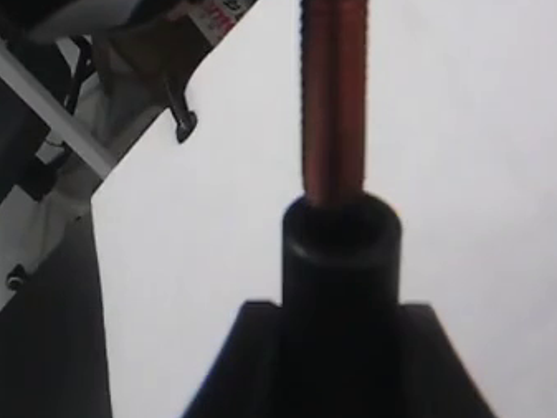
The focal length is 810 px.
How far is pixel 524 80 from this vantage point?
41.8 cm

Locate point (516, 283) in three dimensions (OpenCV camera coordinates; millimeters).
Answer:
(107, 34, 363)

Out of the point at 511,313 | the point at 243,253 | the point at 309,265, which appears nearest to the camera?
the point at 309,265

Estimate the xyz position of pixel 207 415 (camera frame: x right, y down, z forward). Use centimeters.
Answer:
(-0.7, 2.2, 9.4)

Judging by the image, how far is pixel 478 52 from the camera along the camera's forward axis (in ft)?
1.489

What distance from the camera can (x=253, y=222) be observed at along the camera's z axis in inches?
20.45

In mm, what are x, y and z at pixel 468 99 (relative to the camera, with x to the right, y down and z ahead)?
(105, -60, 440)

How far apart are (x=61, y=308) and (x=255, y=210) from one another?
18.2 cm

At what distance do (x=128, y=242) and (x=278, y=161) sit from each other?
0.140 meters

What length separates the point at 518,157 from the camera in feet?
1.301

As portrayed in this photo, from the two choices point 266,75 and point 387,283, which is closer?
point 387,283

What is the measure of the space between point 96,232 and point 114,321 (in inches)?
3.94

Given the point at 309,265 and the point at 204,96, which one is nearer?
the point at 309,265

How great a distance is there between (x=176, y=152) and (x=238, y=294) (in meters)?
0.171

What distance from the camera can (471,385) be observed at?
9.8 centimetres

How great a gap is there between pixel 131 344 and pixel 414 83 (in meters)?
0.242

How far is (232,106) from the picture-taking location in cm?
60.8

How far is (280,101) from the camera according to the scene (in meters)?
0.568

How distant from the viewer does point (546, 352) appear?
33.7 centimetres

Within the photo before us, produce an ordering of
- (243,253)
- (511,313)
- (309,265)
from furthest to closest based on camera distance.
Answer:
(243,253) → (511,313) → (309,265)

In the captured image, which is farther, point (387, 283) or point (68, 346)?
point (68, 346)

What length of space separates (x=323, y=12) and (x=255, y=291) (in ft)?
1.317

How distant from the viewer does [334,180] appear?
99 mm
